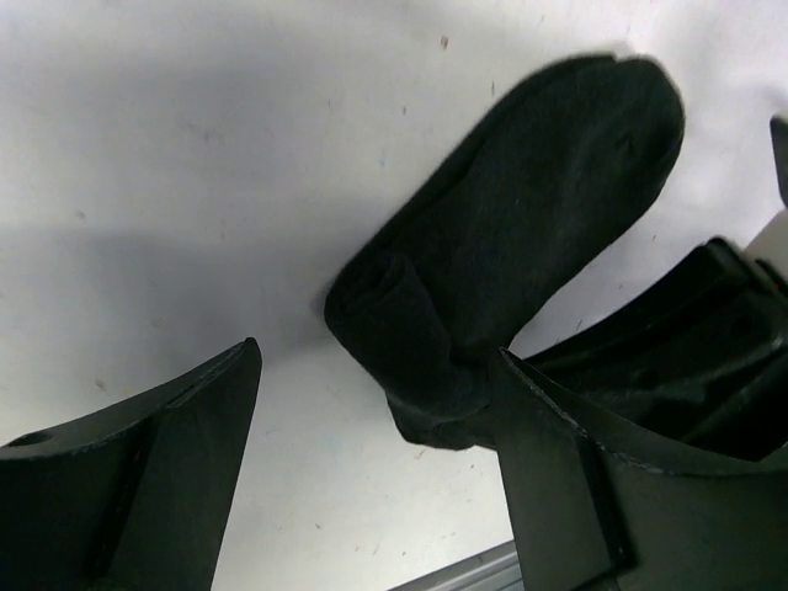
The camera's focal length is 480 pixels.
Question: Which way should I push the thick roll at (400, 339) to get it closer to the plain black sock at (530, 209): left or right, from the camera's view?
Answer: Right.

Question: If the plain black sock at (530, 209) tows the thick roll at (400, 339) behind it, which way is the pair heading in the image, left or right?
Answer: Right.

Question: Which of the plain black sock at (530, 209) or the thick roll at (400, 339) sits with a smaller gap to the image's upper border?
Answer: The plain black sock.

Question: If a level laser beam moves upward across the image from its bottom, which of the thick roll at (400, 339) or the plain black sock at (530, 209) does it cross first?
Answer: The thick roll.

